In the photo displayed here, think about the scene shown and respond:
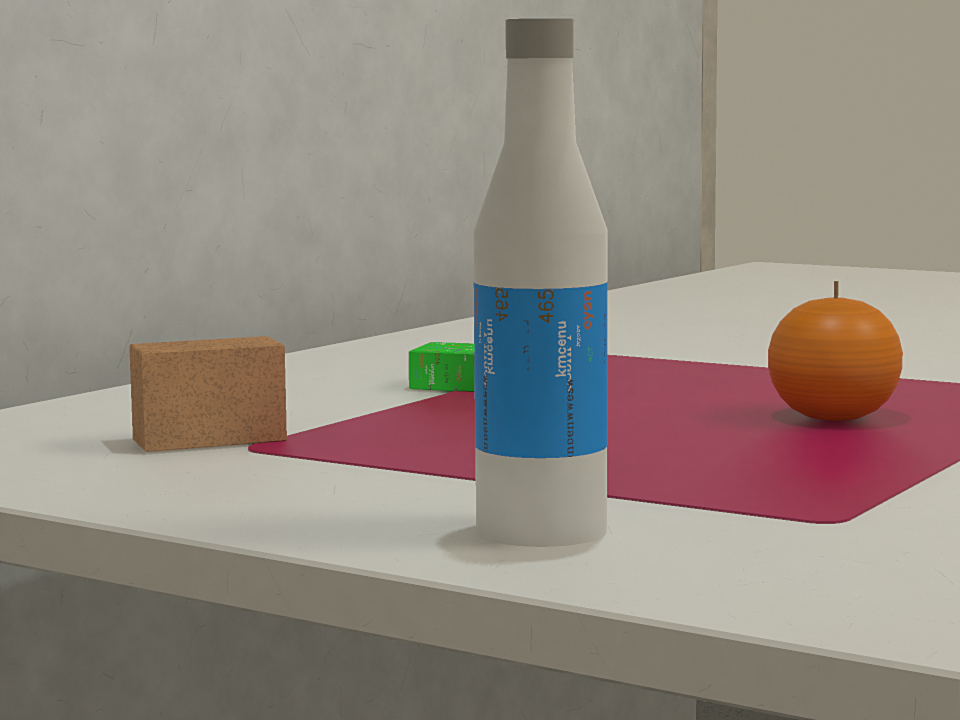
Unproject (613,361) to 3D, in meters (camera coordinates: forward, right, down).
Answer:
(1.371, 0.096, 0.001)

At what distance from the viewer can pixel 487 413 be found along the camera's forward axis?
33.32 inches

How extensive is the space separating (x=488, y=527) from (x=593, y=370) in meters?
0.085

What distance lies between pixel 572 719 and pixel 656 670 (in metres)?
1.279

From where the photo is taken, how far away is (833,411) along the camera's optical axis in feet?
3.636

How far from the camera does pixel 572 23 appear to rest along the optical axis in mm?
834

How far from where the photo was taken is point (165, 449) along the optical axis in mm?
1059

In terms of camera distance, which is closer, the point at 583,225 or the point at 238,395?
the point at 583,225

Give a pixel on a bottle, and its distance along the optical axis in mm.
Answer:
(540, 312), 827 mm

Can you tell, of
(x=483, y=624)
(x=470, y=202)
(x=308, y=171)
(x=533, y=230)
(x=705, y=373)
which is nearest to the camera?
(x=483, y=624)

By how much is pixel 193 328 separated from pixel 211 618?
23.2 cm

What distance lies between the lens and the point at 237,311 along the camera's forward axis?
1495 millimetres

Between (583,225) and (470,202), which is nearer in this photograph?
(583,225)

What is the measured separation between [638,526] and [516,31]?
23.3 centimetres

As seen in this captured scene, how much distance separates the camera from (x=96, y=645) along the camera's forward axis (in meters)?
1.393

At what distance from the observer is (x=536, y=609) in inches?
29.82

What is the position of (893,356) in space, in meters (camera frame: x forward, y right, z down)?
(1.105, 0.240, -0.002)

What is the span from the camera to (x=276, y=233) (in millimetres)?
1527
